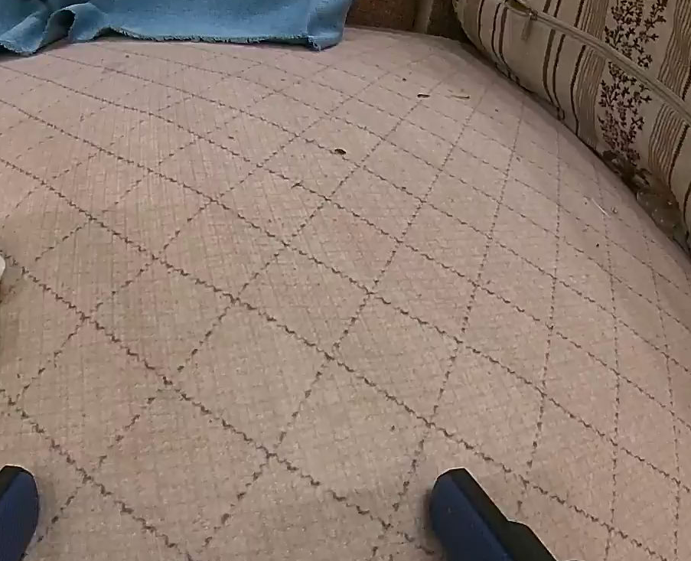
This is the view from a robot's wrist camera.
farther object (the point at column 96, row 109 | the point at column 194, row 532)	the point at column 96, row 109
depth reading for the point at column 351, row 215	18.5 cm
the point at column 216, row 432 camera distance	10.9 cm
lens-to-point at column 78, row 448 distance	9.6 cm
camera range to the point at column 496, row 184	23.6 cm
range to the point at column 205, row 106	22.9 cm
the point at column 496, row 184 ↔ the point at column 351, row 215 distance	9.6 cm
